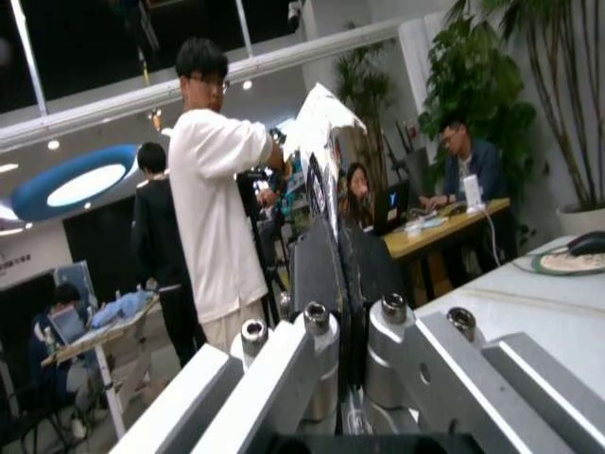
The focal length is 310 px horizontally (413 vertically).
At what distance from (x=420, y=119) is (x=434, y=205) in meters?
1.023

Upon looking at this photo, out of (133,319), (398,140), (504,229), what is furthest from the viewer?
(398,140)

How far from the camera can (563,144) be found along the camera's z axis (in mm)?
2037

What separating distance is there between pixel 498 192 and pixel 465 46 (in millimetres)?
922

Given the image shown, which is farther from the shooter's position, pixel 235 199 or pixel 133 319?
pixel 133 319

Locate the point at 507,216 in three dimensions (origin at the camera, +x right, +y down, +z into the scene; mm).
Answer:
(1199, -50, 1745)

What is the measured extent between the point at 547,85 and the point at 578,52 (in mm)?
197

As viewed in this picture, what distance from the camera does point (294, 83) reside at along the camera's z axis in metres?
4.997

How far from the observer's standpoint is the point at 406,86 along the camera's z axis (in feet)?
11.398

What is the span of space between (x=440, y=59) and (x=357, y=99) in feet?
4.597

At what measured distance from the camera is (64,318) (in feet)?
7.816

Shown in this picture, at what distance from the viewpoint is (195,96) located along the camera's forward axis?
1.218 metres

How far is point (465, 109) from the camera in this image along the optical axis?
2519 millimetres

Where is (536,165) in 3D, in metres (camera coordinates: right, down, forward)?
(1.991, -0.393, 2.534)

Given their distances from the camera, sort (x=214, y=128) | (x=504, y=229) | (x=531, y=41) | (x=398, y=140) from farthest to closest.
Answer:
(x=398, y=140) > (x=531, y=41) > (x=504, y=229) > (x=214, y=128)

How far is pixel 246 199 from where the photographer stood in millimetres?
1321

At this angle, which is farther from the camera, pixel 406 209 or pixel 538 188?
pixel 538 188

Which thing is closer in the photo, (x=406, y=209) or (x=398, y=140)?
(x=406, y=209)

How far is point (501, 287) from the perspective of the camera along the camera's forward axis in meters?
0.776

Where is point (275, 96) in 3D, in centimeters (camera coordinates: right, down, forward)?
(-38.5, -159.7, 497.8)

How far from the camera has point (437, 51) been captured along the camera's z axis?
8.961 feet

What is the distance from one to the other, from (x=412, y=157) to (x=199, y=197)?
9.194ft

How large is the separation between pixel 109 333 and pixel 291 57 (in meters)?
2.328
